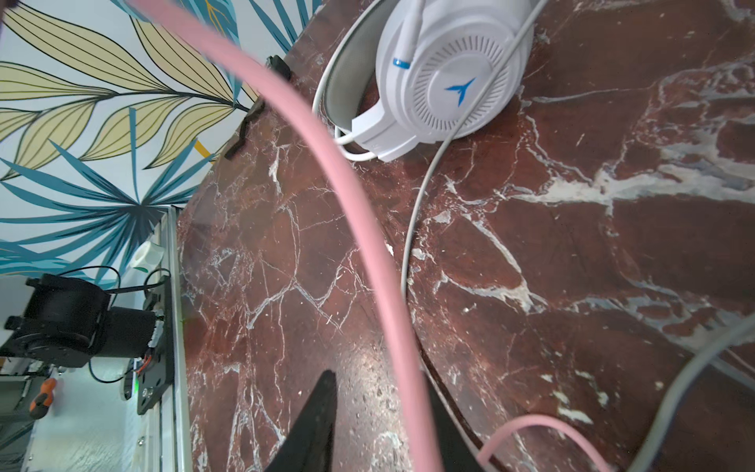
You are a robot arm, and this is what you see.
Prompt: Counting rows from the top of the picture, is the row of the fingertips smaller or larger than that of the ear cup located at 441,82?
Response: Larger

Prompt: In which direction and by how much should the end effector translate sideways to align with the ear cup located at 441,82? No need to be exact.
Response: Right 5 cm

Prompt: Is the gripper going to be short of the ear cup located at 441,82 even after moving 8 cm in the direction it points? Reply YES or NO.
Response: YES

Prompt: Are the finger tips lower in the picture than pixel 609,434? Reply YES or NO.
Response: NO

